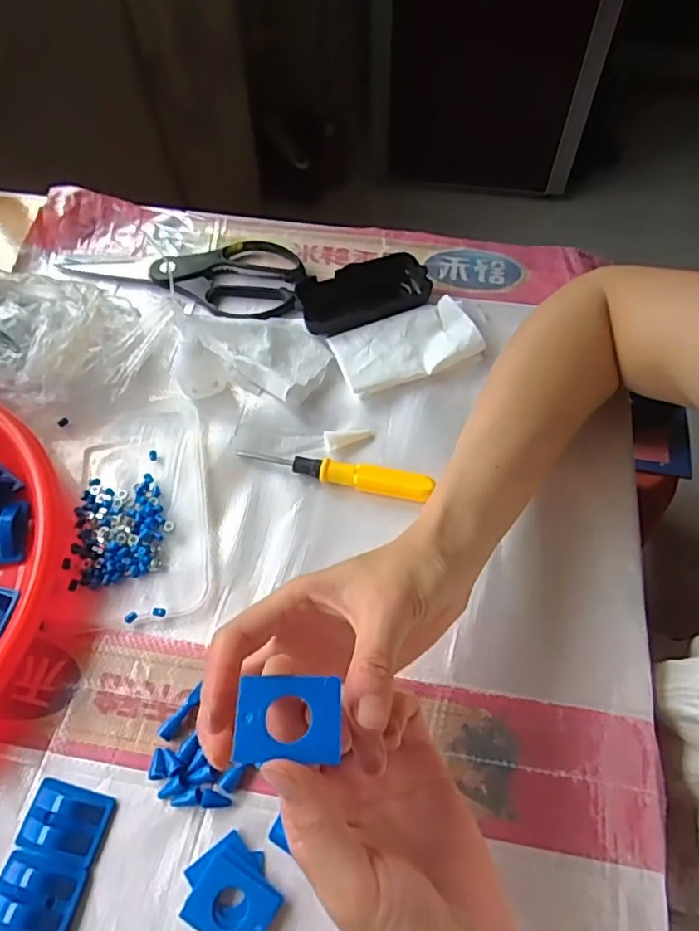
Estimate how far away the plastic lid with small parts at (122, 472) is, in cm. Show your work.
Opposite edges: (119, 416), (184, 618)
True span parallel to the image plane: about 14.8 cm
Span in the image = sqrt((184 - 119)^2 + (618 - 416)^2) = 212 px
Focal length: about 610 px
Distance = focal length * true span / span in the image = 610 * 14.8 / 212 = 42.6 cm
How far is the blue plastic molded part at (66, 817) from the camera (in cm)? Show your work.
Opposite edges: (28, 810), (106, 834)
True span parallel to the image plane: about 4.4 cm
Span in the image = sqrt((106 - 28)^2 + (834 - 810)^2) = 82 px
Distance = focal length * true span / span in the image = 610 * 4.4 / 82 = 32.7 cm
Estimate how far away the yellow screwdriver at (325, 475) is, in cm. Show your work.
Opposite edges: (238, 452), (433, 492)
True span parallel to the image plane: about 14.0 cm
Span in the image = sqrt((433 - 238)^2 + (492 - 452)^2) = 199 px
Distance = focal length * true span / span in the image = 610 * 14.0 / 199 = 42.9 cm
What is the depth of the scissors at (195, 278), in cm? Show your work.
Opposite edges: (55, 267), (305, 268)
True span parallel to the image plane: about 22.0 cm
Span in the image = sqrt((305 - 55)^2 + (268 - 267)^2) = 250 px
Distance = focal length * true span / span in the image = 610 * 22.0 / 250 = 53.7 cm
